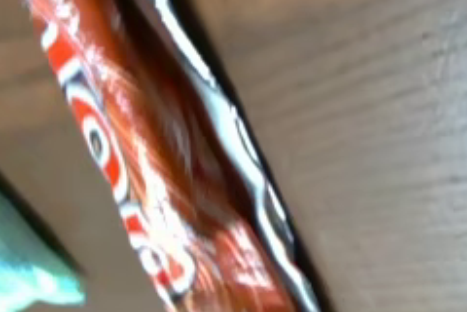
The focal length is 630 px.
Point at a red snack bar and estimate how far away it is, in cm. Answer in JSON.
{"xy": [156, 117], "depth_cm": 15.0}
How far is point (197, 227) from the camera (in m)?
0.163
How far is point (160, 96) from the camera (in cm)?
15.0
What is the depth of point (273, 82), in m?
0.153
